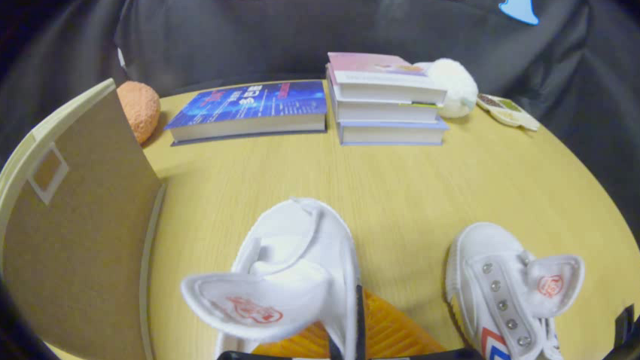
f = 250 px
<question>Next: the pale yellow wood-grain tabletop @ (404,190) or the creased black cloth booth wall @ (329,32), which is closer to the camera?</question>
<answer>pale yellow wood-grain tabletop</answer>
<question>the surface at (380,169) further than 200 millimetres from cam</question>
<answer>yep</answer>
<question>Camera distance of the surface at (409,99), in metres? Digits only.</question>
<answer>0.313</answer>
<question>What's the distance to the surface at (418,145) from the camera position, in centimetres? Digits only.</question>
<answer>35.2</answer>
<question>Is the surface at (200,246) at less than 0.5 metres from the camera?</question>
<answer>yep</answer>
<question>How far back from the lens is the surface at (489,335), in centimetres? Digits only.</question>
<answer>10.1</answer>
